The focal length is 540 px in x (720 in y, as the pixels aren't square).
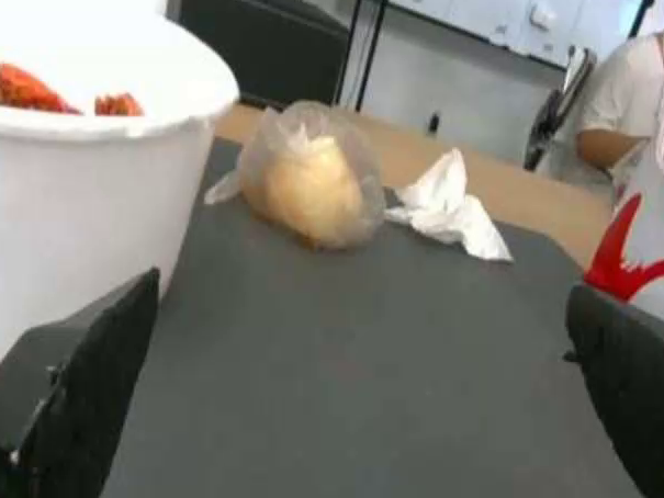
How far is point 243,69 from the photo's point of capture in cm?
63.1

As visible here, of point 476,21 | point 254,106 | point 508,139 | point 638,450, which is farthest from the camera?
point 508,139

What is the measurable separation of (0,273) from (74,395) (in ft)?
0.426

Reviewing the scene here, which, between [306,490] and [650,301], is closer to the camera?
[306,490]

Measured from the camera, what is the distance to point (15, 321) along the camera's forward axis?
20.2 cm

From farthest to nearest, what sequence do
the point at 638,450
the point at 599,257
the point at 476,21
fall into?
the point at 476,21 → the point at 599,257 → the point at 638,450

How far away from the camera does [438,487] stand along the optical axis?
251 mm

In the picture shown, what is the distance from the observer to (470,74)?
3.599 metres

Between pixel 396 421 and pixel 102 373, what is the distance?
0.670 feet

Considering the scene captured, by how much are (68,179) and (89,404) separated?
0.114 meters

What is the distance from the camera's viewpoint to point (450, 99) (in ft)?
11.899

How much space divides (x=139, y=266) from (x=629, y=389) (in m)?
0.196

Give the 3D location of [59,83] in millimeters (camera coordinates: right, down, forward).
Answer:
(-175, -80, 345)

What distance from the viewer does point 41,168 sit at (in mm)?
179

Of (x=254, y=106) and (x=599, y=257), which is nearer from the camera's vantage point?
(x=599, y=257)

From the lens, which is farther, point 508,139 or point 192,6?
point 508,139

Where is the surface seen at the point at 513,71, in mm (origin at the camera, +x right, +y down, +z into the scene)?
(1207, -881, 3660)

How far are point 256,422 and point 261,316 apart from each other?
0.242 ft

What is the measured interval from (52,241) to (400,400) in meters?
0.184

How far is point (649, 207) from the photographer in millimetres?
473

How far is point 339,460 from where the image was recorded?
0.243m

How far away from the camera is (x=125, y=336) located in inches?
4.22

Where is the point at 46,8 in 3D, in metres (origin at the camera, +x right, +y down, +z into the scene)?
(-0.181, -0.114, 0.341)
